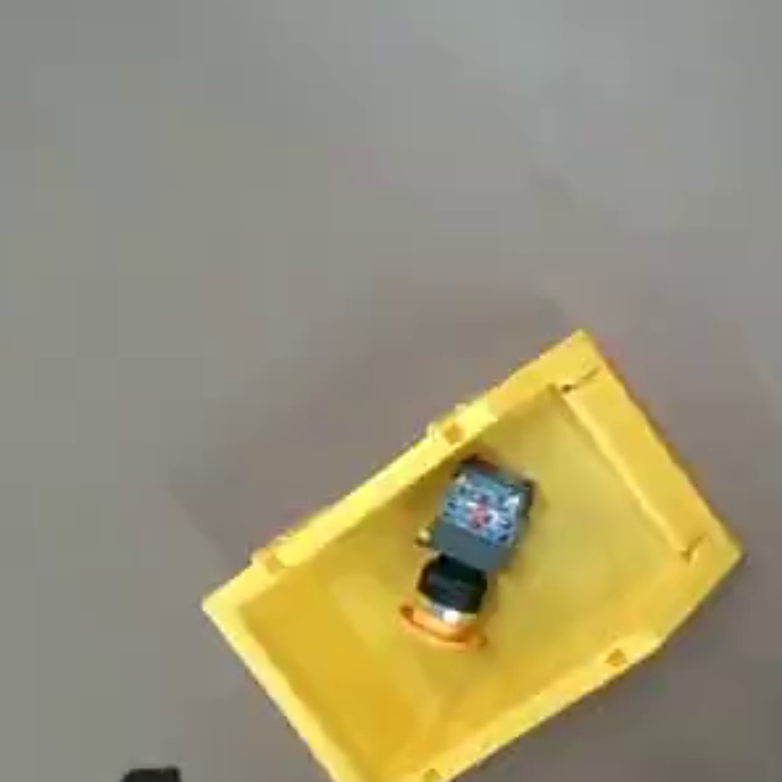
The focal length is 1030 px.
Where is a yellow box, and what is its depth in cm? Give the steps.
Position in the image: (625, 548)
Edge pixels: (289, 719), (664, 451)
Size in the image = √((664 − 289)² + (719 − 451)²) = 461 px
Actual size ≈ 18.4 cm
Distance from the camera = focal length × actual size / size in the image = 1030 × 18.4 / 461 = 41.1 cm
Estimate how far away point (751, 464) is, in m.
0.441
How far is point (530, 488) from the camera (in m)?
0.442
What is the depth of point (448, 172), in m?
0.438
